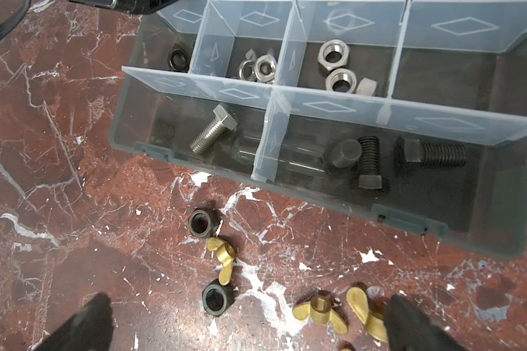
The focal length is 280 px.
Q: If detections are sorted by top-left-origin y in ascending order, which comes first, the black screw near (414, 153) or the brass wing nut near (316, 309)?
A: the black screw
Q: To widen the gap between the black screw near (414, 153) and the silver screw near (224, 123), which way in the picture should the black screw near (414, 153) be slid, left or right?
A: right
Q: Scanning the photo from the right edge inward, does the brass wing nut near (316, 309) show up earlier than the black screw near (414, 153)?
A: no
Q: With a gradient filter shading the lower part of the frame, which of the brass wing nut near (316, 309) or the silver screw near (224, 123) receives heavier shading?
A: the brass wing nut
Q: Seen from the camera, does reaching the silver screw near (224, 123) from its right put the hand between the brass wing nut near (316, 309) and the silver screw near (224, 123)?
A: yes
